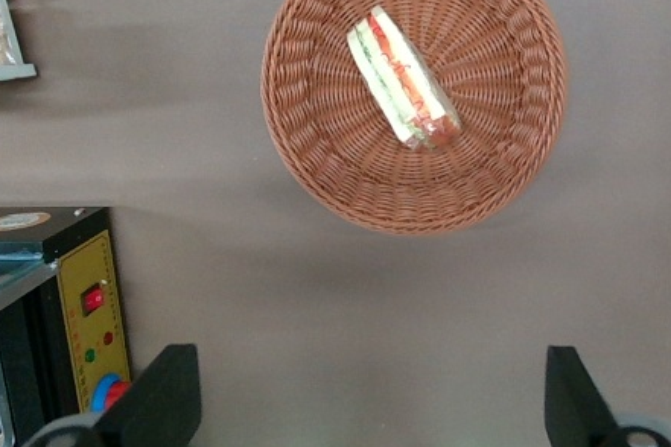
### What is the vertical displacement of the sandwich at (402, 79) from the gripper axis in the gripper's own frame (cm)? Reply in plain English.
In gripper coordinates, the vertical delta from the gripper's pointing axis to the sandwich at (402, 79) is 6.8 cm up.

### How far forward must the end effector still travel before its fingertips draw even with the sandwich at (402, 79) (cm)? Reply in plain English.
Projected onto the approach axis, the distance from the fingertips to the sandwich at (402, 79) comes to 37.3 cm.

